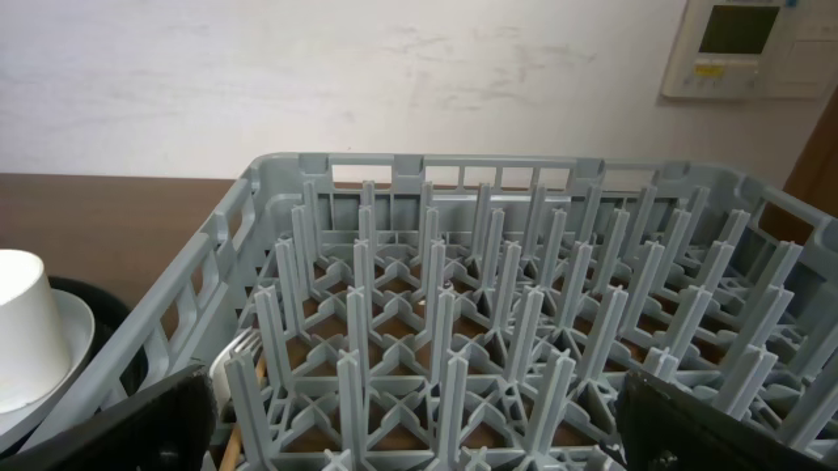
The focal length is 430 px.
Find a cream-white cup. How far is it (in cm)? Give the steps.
Position in the image: (33, 346)
Edge pixels: (35, 255), (35, 401)
Size in pixels = 401 - 255 = 146 px
Real size: about 8.9 cm
Distance = focal length * real size / size in pixels = 430 * 8.9 / 146 = 26.2 cm
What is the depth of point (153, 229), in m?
0.49
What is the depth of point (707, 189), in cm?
45.3
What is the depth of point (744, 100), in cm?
58.4
